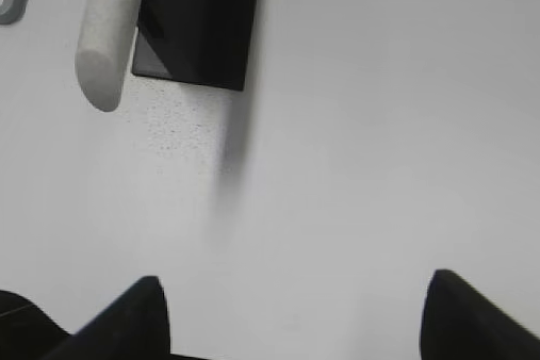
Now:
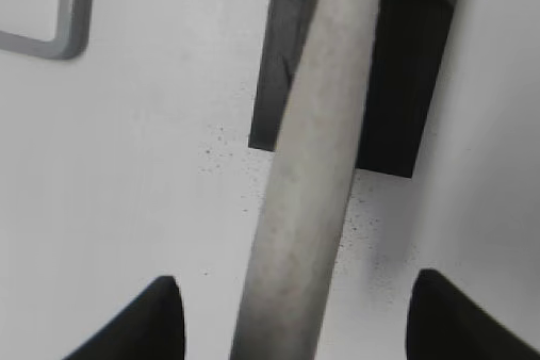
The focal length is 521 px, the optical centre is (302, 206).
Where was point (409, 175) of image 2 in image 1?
[241, 89]
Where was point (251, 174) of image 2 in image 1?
[134, 95]
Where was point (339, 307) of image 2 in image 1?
[198, 192]
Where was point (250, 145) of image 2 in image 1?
[133, 72]
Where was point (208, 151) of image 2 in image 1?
hidden
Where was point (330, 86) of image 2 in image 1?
out of view
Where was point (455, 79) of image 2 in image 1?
[266, 29]
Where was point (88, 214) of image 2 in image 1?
[5, 131]
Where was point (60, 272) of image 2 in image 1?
out of view
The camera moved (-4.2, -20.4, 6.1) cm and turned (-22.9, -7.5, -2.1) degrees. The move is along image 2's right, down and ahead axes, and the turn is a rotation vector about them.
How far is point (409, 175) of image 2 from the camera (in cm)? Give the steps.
Same point in image 1: (241, 89)
Lens distortion: small
Corrected for the turn = (241, 89) rotated by (22.9, 7.5, 2.1) degrees = (315, -166)
Shift in y = -166 - 175 = -341 px
Pixels from centre = -166 - 206 = -372 px
Depth = (focal length · move down - pixels from centre · move ahead) / shift = (521 · (-20.4) - (-372) · 6.1) / (-341) = (-10628.4 - (-2269.2)) / (-341) = -8359.2 / (-341) = 24.5 cm
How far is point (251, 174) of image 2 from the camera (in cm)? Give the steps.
Same point in image 1: (134, 95)
Lens distortion: small
Corrected for the turn = (134, 95) rotated by (22.9, 7.5, 2.1) degrees = (192, -155)
Shift in y = -155 - 174 = -329 px
Pixels from centre = -155 - 206 = -361 px
Depth = (focal length · move down - pixels from centre · move ahead) / shift = (521 · (-20.4) - (-361) · 6.1) / (-329) = (-10628.4 - (-2202.1)) / (-329) = -8426.3 / (-329) = 25.6 cm
